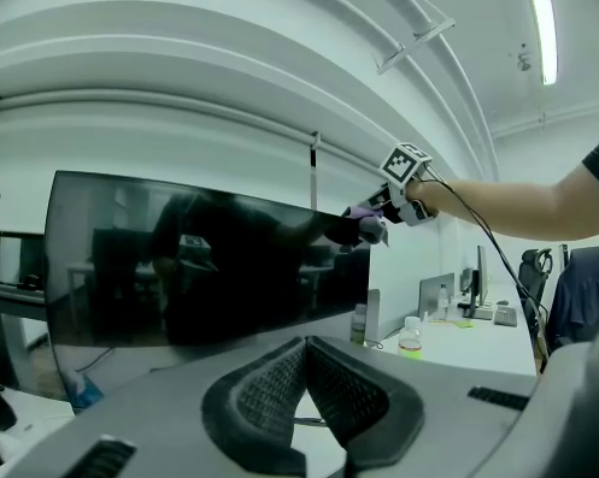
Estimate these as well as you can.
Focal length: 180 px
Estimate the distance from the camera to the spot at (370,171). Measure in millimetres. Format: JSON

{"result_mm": 1205}

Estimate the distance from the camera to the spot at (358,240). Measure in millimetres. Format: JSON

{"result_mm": 438}

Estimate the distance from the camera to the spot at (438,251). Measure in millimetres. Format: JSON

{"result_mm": 1747}

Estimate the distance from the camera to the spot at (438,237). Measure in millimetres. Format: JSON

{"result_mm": 1796}

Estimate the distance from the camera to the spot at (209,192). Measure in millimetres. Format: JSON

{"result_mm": 261}

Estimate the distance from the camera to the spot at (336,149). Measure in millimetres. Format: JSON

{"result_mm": 1008}

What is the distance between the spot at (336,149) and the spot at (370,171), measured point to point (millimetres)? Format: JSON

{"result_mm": 348}

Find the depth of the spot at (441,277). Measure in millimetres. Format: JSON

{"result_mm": 1049}

